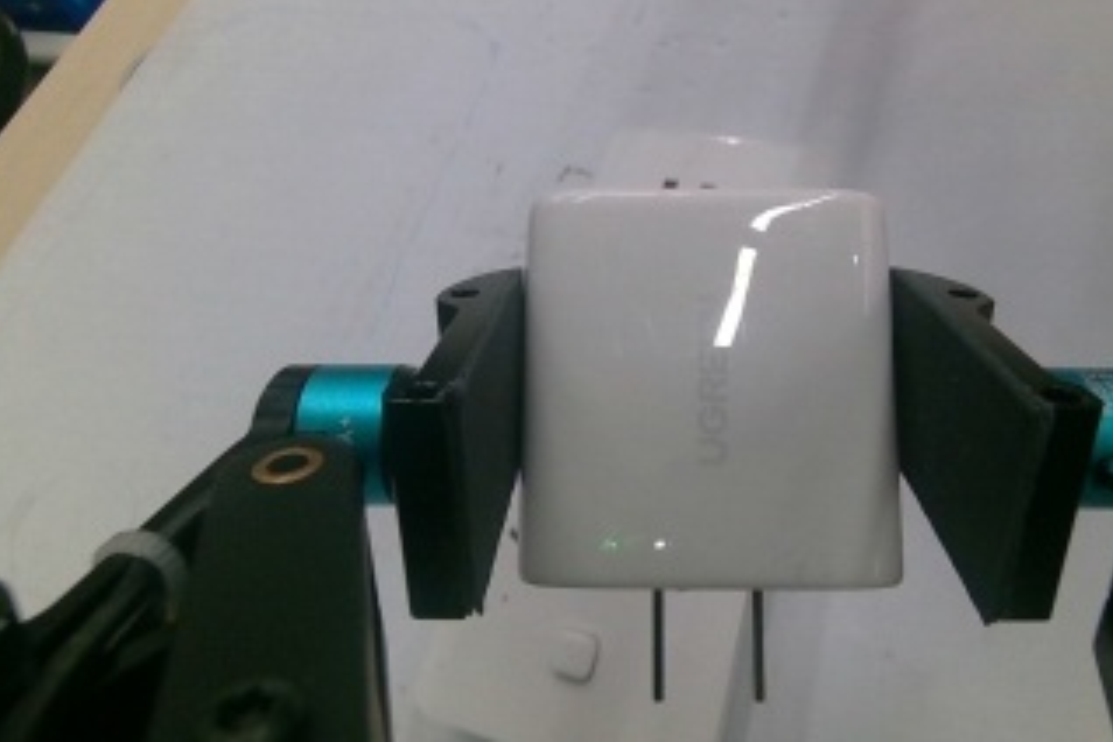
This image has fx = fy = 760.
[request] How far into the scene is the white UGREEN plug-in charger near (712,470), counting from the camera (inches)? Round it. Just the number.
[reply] 4
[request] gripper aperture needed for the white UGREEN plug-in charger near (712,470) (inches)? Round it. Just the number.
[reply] 2
